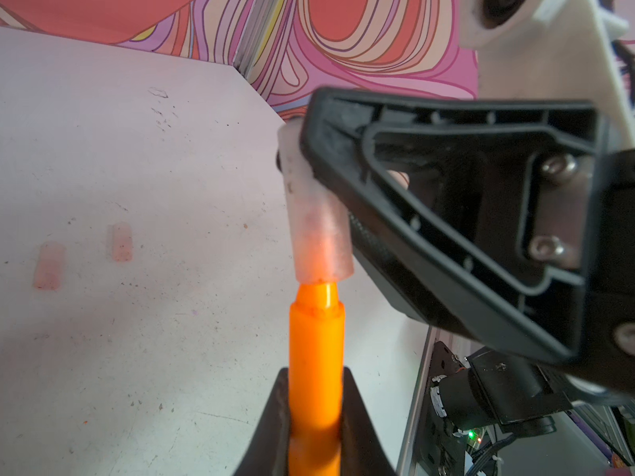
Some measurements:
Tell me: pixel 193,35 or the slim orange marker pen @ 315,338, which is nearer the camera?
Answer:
The slim orange marker pen @ 315,338.
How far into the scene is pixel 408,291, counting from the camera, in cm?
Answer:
About 9.4 centimeters.
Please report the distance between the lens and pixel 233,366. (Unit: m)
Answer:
About 0.263 meters.
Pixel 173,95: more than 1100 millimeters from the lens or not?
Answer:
No.
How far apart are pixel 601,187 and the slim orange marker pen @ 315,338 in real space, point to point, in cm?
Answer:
About 8.3 centimeters.
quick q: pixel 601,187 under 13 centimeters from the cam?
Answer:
Yes.
